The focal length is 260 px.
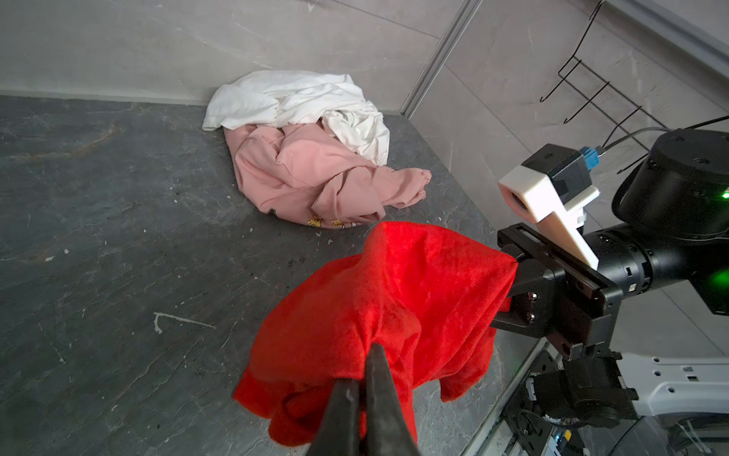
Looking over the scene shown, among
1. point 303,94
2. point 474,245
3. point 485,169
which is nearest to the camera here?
point 474,245

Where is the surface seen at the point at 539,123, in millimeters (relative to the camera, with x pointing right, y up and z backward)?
(450, 224, -653)

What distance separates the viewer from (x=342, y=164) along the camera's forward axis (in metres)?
0.477

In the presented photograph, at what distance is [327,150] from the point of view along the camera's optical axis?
1.532 feet

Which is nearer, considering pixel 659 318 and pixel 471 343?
pixel 471 343

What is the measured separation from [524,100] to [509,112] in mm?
42

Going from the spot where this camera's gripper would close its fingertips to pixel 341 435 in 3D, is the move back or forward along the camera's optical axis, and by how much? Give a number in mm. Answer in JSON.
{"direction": "back", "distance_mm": 33}

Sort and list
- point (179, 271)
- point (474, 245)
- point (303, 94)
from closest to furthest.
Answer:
point (474, 245)
point (179, 271)
point (303, 94)

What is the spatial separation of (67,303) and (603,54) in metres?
0.965

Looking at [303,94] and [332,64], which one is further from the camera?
[332,64]

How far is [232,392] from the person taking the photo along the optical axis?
292 millimetres

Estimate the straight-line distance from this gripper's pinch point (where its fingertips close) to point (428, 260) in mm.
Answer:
129

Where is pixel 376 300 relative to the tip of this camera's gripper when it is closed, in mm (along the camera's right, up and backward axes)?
(6, 19, -11)

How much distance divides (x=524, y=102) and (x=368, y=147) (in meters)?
0.447

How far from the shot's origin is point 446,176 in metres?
0.780

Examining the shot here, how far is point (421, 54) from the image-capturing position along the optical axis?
2.533 ft

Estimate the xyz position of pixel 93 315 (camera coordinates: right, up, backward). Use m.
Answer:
(-0.296, -0.101, -0.279)

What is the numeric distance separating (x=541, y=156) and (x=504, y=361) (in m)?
0.442

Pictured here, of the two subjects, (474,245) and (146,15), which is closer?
(474,245)

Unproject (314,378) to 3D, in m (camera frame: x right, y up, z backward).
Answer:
(-0.017, -0.052, -0.088)

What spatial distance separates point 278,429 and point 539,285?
19.8cm

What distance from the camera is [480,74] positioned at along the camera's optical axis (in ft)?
2.432

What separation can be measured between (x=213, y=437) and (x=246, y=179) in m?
0.310

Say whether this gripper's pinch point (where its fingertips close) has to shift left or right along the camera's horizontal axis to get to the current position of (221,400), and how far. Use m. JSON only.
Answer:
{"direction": "left", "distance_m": 0.159}

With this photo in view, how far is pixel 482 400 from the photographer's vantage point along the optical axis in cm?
41.8

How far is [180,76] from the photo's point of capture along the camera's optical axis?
19.33 inches

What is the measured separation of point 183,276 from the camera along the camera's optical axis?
33.6cm
